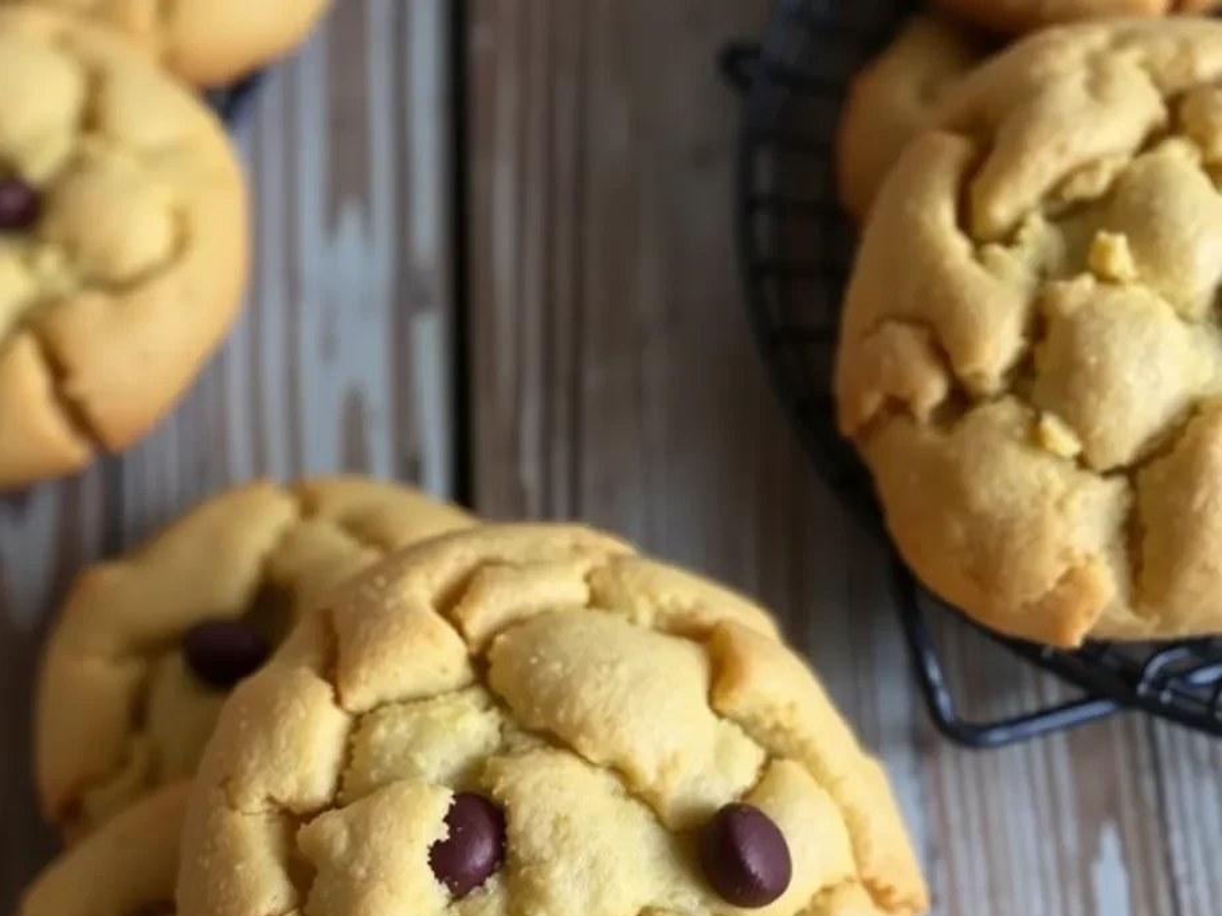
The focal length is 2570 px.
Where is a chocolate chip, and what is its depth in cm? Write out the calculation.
Location: (469, 844)
Opposite edges: (455, 897), (482, 797)
Apparent size = sqrt((482 - 455)**2 + (897 - 797)**2) = 104 px
True size ~ 1.1 cm
Depth = focal length * true size / apparent size = 2570 * 1.1 / 104 = 27.2 cm
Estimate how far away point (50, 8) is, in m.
0.35
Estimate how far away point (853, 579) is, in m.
0.34
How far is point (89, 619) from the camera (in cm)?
32.8
